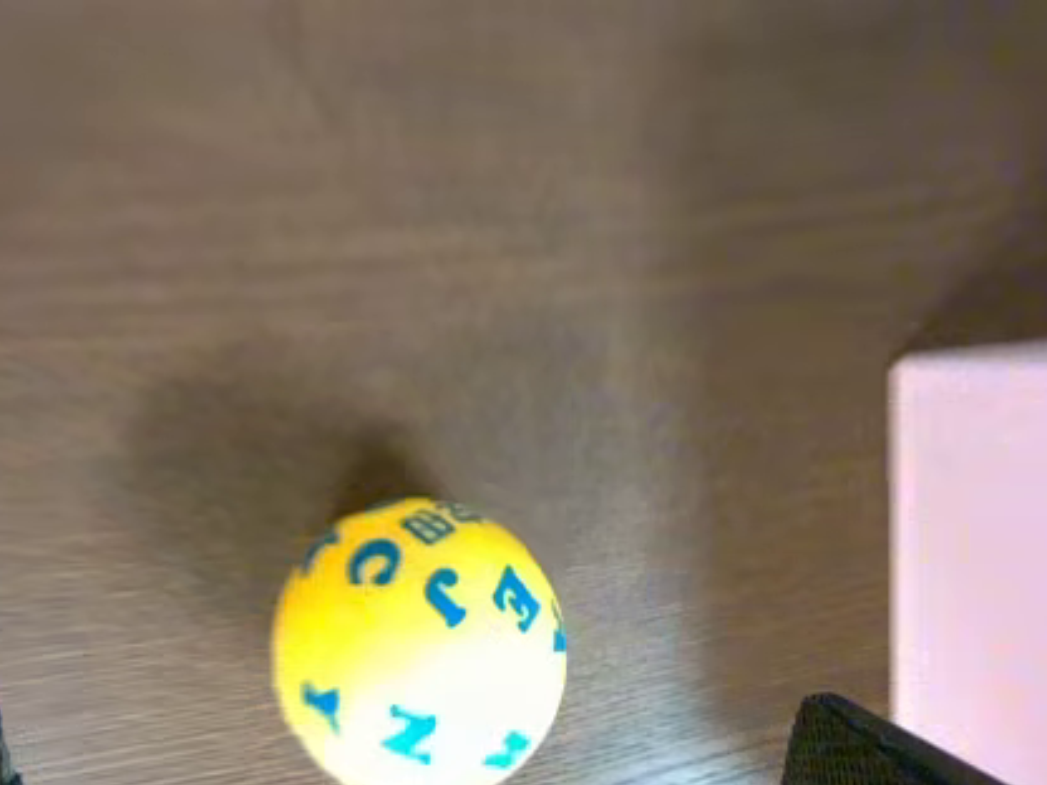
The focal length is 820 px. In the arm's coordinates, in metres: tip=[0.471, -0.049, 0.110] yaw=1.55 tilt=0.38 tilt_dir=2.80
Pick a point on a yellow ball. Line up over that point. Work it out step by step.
Yellow ball: pixel (419, 640)
Going straight down, the gripper lands at: (360, 593)
Offset right in the picture ≈ 0.011 m
Offset up in the picture ≈ -0.008 m
Picture right, in the arm's axes = (cos(yaw), sin(yaw)) = (cos(1.55), sin(1.55)) = (0.021, 1.000)
Picture up, in the arm's axes = (-sin(yaw), cos(yaw)) = (-1.000, 0.021)
Move = offset right · picture right + offset up · picture up = 0.011 · (0.021, 1.000) + (-0.008) · (-1.000, 0.021) = (0.008, 0.011) m
Goal = tip + move = (0.471, -0.049) + (0.008, 0.011) = (0.479, -0.038) m
Distance to move = √(0.008² + 0.011²) = 0.014 m
Already lined up (within 0.02 m)? 0.014 < 0.02, so yes
